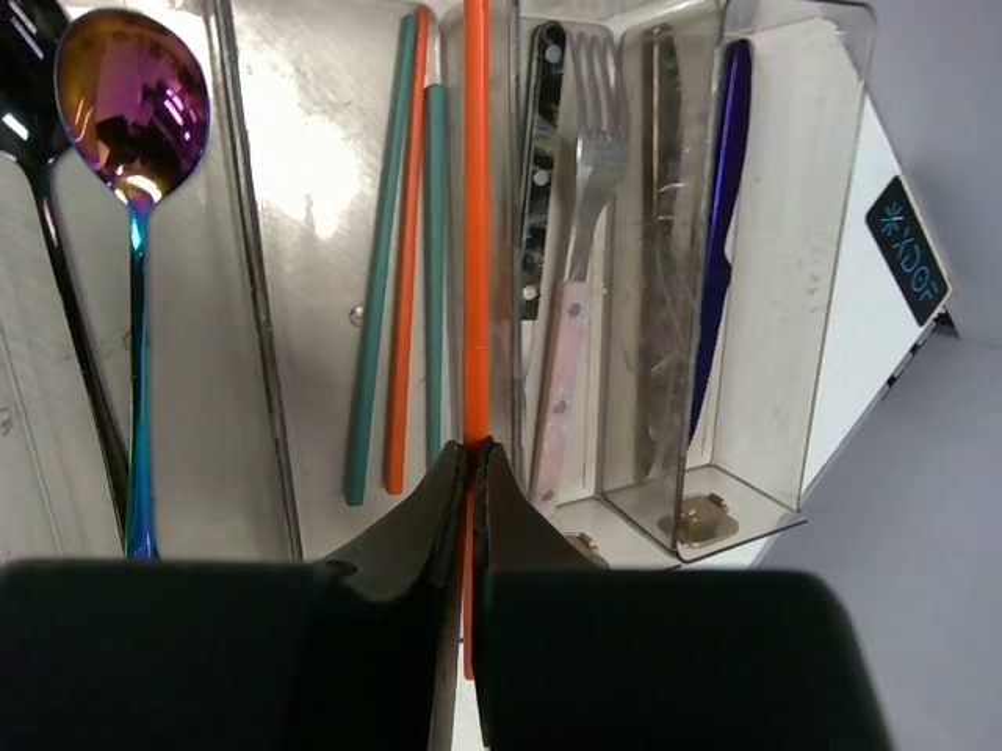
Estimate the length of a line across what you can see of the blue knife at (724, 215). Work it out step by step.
Physical size: about 16.7 cm
Opposite edges: (709, 382), (741, 39)
Size in the image = sqrt((741 - 709)^2 + (382 - 39)^2) = 344 px
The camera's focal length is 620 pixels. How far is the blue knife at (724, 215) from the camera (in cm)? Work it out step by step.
Depth = focal length * physical size / size in the image = 620 * 16.7 / 344 = 30.1 cm
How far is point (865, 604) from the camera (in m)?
0.400
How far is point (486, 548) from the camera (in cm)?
8.2
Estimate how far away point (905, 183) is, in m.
0.358
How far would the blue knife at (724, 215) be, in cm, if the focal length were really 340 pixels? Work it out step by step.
Depth = focal length * physical size / size in the image = 340 * 16.7 / 344 = 16.5 cm
